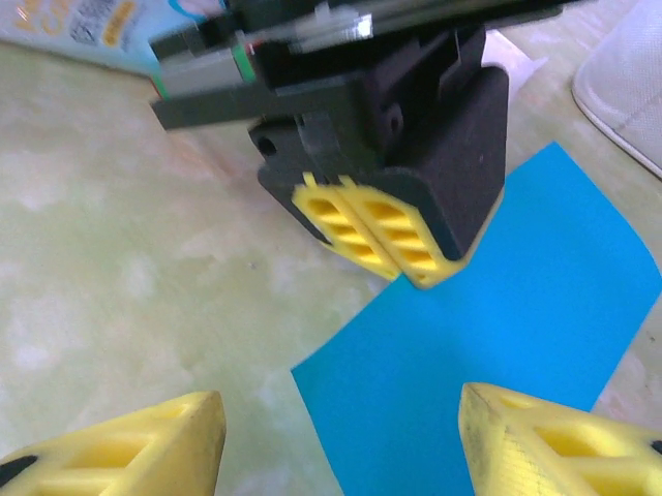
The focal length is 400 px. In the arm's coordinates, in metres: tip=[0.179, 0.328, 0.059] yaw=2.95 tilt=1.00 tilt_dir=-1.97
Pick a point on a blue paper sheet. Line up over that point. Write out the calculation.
Blue paper sheet: pixel (557, 289)
Spot straight below the gripper: (298, 431)
Gap right in the image ≈ 0.119 m
Gap up in the image ≈ 0.061 m
Image right, in the arm's axes = (cos(yaw), sin(yaw)) = (cos(2.95), sin(2.95)) = (-0.982, 0.190)
Image up, in the arm's axes = (-sin(yaw), cos(yaw)) = (-0.190, -0.982)
Move = gap right × image right + gap up × image up = 0.119 × (-0.982, 0.190) + 0.061 × (-0.190, -0.982) = (-0.128, -0.037) m
New position = tip + move = (0.179, 0.328) + (-0.128, -0.037) = (0.051, 0.291) m
Length of the move = √((-0.128)² + (-0.037)²) = 0.133 m
Lined up already (within 0.02 m)? 0.133 ≥ 0.02, so no
